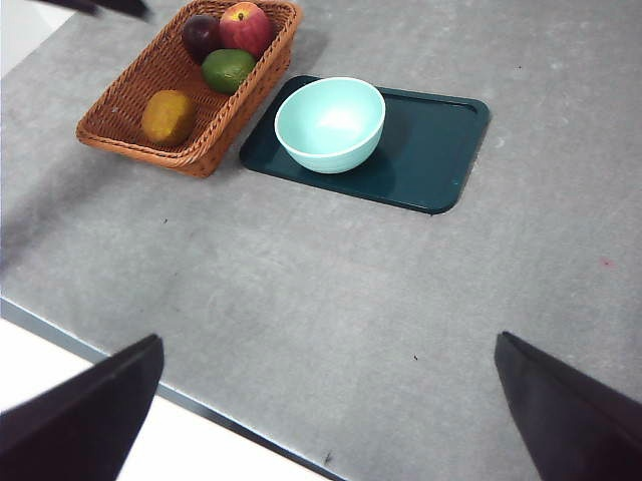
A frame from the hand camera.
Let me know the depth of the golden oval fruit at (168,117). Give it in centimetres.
Looks like 54.4 centimetres.
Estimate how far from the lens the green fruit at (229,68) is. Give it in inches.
Estimated at 22.3 inches.
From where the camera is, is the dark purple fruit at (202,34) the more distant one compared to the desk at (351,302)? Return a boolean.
true
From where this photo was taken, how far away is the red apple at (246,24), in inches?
It's 22.7 inches away.
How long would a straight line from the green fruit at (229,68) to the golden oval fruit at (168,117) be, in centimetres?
roughly 9.8 centimetres
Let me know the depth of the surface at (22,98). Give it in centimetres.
The camera is 72.1 centimetres from the surface at (22,98).
